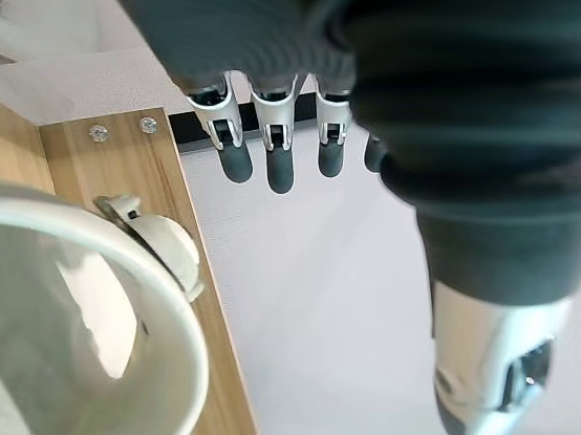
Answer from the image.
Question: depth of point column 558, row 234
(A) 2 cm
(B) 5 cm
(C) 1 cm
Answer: B

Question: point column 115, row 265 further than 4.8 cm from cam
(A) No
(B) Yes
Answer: B

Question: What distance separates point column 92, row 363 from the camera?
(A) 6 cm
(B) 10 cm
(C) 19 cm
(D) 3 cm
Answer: B

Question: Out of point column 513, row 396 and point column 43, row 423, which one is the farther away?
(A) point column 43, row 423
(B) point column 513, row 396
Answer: A

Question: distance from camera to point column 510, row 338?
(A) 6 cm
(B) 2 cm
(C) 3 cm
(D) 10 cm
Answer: A

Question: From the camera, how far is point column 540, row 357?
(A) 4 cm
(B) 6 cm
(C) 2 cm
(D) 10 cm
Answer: B

